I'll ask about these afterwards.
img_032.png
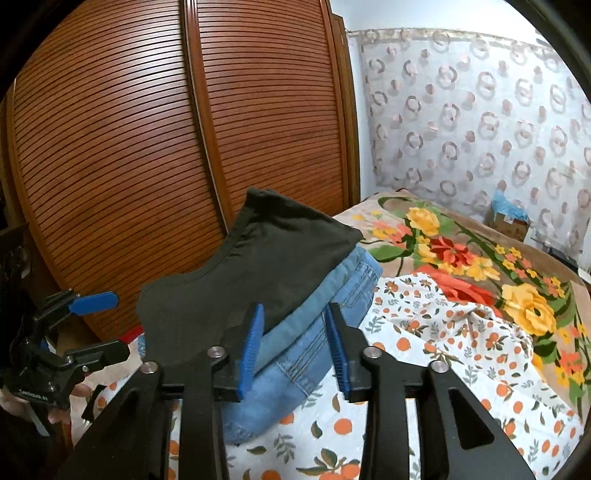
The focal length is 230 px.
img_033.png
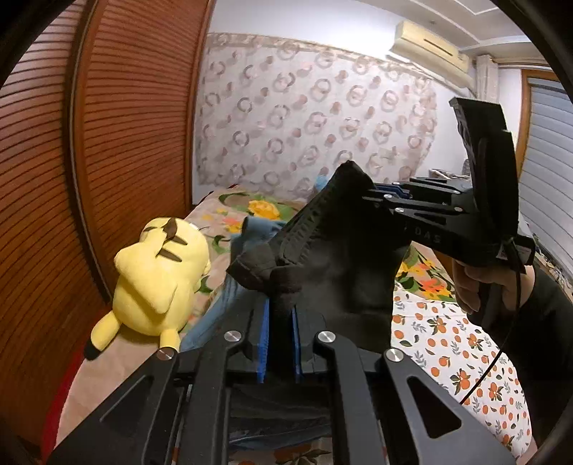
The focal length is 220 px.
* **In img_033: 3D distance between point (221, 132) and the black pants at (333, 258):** 194 centimeters.
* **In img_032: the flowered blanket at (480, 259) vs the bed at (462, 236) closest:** The flowered blanket.
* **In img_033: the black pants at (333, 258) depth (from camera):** 16 centimeters.
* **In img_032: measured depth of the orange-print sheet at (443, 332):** 47 centimeters.
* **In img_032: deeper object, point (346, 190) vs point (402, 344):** Point (346, 190).
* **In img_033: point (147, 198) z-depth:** 71 centimeters.
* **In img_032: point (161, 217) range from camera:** 66 centimeters.
